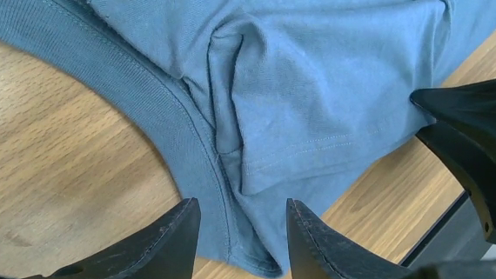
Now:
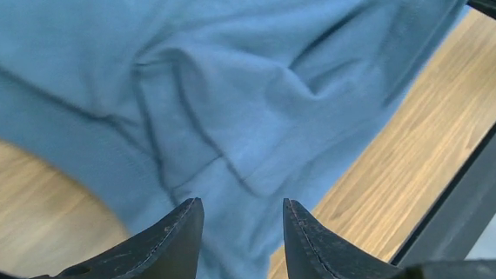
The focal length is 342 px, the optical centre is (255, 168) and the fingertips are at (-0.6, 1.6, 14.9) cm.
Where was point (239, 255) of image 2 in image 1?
[273, 227]
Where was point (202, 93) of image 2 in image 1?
[250, 76]
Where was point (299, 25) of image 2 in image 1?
[349, 30]
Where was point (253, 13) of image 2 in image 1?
[310, 11]
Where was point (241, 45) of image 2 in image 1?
[296, 39]
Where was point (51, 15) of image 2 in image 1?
out of view
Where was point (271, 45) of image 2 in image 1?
[321, 44]
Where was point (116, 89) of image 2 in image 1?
[193, 56]
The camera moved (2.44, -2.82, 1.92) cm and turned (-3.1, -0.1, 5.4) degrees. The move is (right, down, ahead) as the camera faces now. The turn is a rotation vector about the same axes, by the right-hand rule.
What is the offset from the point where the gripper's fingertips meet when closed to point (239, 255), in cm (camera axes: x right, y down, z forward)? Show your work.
Same point in image 1: (273, 227)
Lens distortion: small
Without the rotation = (273, 227) rotated by (3.1, 0.1, -5.4) degrees = (278, 206)
Shift in y = 206 - 255 = -49 px
Pixels from centre = 206 - 168 = 38 px
Depth = (focal length * move down - pixels from centre * move ahead) / shift = (342 * (-2.82) - 38 * 1.92) / (-49) = (-964.44 - 72.96) / (-49) = -1037.4 / (-49) = 21.2 cm
Right of the camera = (x - centre x) * depth / focal length = (239 - 255) * 21.2 / 342 = -1.0 cm
Down from the camera = (y - centre y) * depth / focal length = (255 - 168) * 21.2 / 342 = 5.4 cm
Offset = (right, down, depth) - fingertips = (-1.0, 5.4, 21.2) - (-0.6, 1.6, 14.9) = (-0.4, 3.8, 6.3) cm
Would the fingertips close on that exact spot? no
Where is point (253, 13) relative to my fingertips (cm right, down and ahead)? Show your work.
Same point in image 1: (310, 11)
Lens distortion: small
Without the rotation = (310, 11) rotated by (3.1, 0.1, -5.4) degrees = (296, -17)
Shift in x = 296 - 253 = 43 px
Pixels from centre = 296 - 255 = 41 px
Depth = (focal length * move right - pixels from centre * move ahead) / shift = (342 * 2.44 - 41 * 1.92) / 43 = (834.48 - 78.72) / 43 = 755.76 / 43 = 17.6 cm
Right of the camera = (x - centre x) * depth / focal length = (253 - 255) * 17.6 / 342 = -0.1 cm
Down from the camera = (y - centre y) * depth / focal length = (13 - 168) * 17.6 / 342 = -8.0 cm
Offset = (right, down, depth) - fingertips = (-0.1, -8.0, 17.6) - (-0.6, 1.6, 14.9) = (0.5, -9.6, 2.7) cm
Would the fingertips close on that exact spot? no
